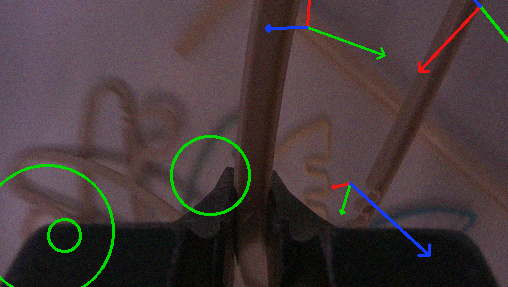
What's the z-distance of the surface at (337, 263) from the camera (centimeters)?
3.2 cm

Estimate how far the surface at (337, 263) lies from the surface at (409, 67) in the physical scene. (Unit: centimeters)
38.1 cm

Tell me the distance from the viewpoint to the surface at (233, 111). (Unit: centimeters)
37.2 cm

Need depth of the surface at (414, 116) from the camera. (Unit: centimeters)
33.5 cm

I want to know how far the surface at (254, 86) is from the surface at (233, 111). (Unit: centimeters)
27.2 cm

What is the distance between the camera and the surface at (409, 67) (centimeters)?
33.9 cm

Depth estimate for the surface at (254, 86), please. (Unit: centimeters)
10.3 cm

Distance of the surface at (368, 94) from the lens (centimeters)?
34.6 cm

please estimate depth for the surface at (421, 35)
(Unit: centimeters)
33.7 cm

